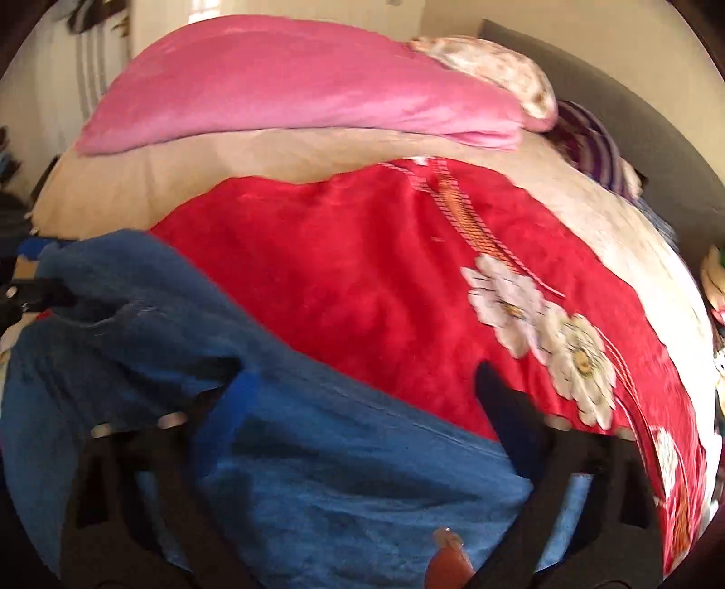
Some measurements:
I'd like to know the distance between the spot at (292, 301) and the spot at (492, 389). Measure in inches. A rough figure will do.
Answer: 5 inches
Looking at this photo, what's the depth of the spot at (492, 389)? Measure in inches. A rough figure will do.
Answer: 3 inches
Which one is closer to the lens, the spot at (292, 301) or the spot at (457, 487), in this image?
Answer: The spot at (457, 487)
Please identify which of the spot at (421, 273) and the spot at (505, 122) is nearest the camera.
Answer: The spot at (421, 273)
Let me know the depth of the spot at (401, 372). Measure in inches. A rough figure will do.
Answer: 6 inches
